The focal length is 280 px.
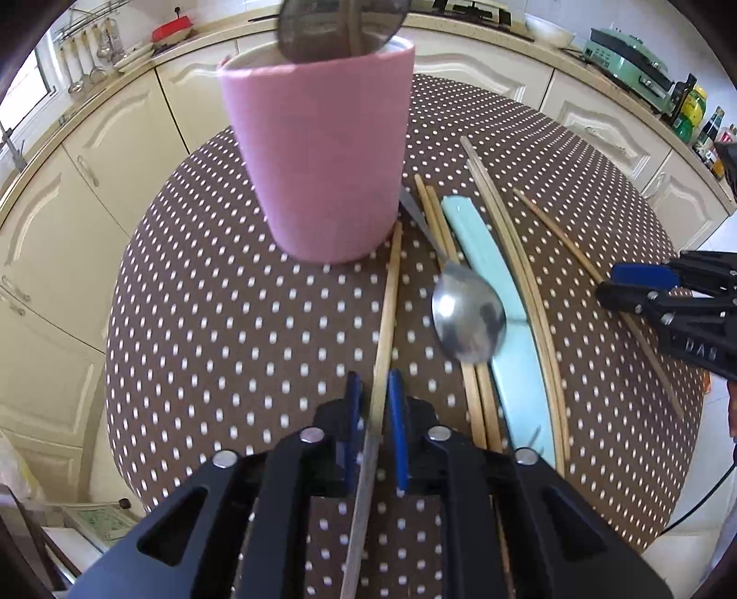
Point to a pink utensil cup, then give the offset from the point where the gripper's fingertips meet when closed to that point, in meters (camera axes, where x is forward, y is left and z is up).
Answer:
(322, 156), offset (-0.038, 0.018, 0.090)

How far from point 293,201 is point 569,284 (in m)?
0.17

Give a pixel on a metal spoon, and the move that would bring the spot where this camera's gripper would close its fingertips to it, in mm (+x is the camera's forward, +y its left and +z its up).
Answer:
(468, 317), offset (-5, -45, 30)

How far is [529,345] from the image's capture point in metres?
0.13

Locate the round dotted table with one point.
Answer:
(207, 322)

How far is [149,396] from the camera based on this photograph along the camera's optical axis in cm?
11.9

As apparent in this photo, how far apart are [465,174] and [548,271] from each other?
0.10m

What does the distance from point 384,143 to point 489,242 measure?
0.299 ft

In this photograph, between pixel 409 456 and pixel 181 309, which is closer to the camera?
pixel 409 456

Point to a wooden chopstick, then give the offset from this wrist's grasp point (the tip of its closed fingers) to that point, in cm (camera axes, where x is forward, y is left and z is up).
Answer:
[389,303], offset (1.3, -1.0, 3.7)

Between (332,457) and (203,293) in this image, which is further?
(203,293)

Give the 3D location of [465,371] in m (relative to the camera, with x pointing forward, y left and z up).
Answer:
(0.128, -0.045, -0.030)

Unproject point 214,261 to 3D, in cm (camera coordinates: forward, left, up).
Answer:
(15.6, 9.8, 2.9)

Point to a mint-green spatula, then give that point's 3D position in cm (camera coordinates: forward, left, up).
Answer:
(524, 368), at (12.6, -7.8, -3.1)

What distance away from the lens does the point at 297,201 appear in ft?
0.37

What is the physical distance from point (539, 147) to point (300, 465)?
1.093ft

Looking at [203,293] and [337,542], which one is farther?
[203,293]

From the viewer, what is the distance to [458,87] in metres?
0.29

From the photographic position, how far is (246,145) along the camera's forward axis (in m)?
0.09

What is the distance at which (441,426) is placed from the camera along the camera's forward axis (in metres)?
0.08

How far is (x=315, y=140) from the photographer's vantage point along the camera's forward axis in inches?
3.37

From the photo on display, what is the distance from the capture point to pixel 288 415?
121 millimetres
